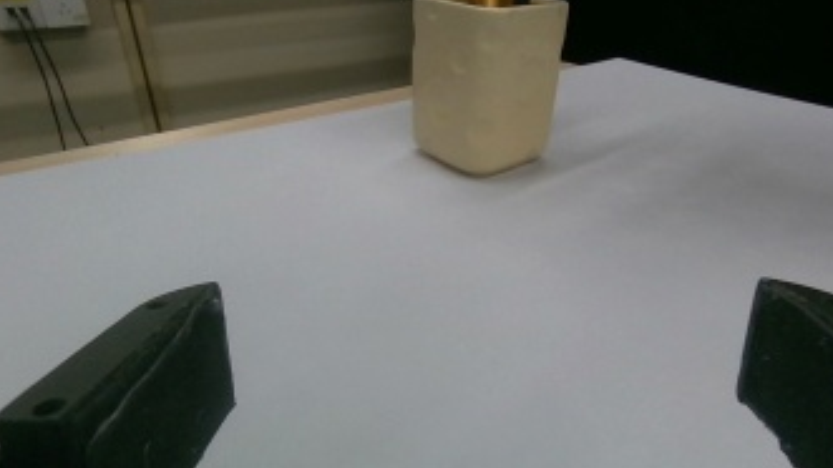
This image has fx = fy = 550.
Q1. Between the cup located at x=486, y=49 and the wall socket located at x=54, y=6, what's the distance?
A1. approximately 124.8 centimeters

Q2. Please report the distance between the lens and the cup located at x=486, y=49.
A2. approximately 32.6 centimeters

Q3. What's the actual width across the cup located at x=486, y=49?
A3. approximately 9.6 centimeters

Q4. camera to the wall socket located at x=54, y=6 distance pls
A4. approximately 115.0 centimeters

